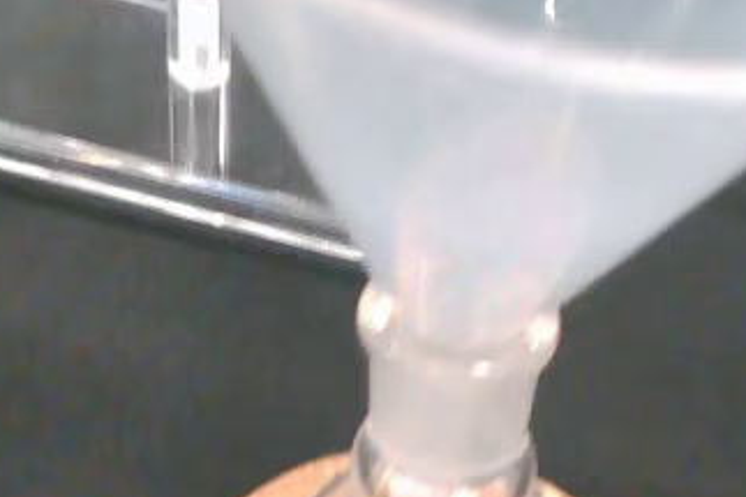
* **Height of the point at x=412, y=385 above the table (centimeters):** 8.8
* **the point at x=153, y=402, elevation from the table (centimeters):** 0.0
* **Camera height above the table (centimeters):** 21.0
